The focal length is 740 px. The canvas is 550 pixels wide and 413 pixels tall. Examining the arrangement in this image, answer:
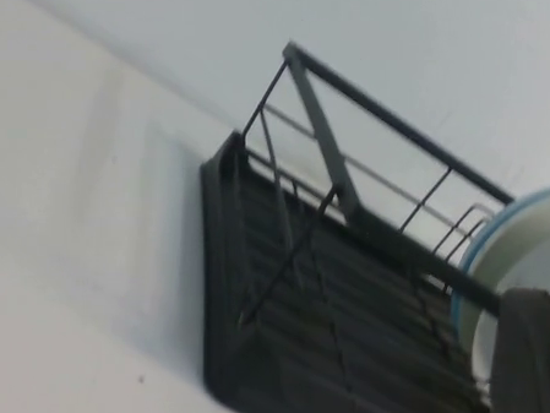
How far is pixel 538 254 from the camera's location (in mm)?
562

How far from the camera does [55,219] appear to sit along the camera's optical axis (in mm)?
482

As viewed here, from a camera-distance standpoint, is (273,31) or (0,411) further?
(273,31)

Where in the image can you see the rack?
[294, 288]

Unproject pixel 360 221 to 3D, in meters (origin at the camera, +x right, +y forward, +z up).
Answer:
(0.045, 0.388, -0.008)

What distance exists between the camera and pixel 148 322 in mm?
448

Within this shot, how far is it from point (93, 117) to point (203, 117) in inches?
7.51

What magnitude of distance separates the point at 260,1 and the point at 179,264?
337 mm

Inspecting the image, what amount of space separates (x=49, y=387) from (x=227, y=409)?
10.7 cm

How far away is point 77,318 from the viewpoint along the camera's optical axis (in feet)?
1.35

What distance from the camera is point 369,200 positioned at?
857 mm

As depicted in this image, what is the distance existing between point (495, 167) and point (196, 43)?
14.45 inches

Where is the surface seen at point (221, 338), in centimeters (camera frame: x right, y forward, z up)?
(-3.2, 44.7, -7.9)

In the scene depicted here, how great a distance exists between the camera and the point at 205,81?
2.577 ft

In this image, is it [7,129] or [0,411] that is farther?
[7,129]

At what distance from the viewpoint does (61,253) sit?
0.45 meters

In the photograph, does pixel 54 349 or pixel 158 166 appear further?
pixel 158 166

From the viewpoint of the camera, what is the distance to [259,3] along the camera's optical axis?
750 millimetres
